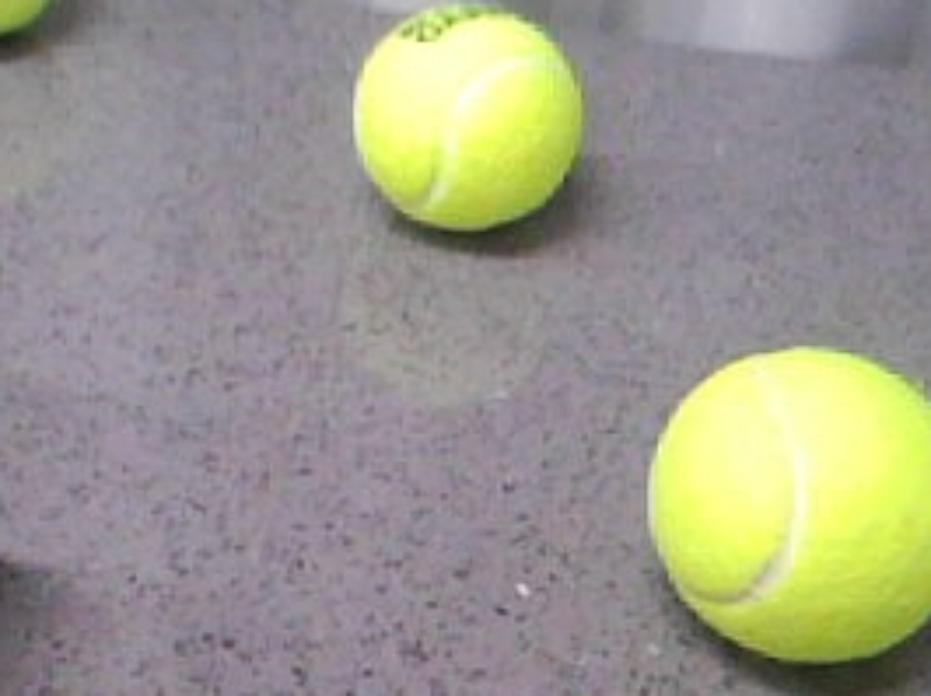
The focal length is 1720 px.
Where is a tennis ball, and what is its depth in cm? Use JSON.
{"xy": [810, 477], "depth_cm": 34.8}
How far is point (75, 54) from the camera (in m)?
0.62
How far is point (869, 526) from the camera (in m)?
0.35
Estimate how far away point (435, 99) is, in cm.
49.1
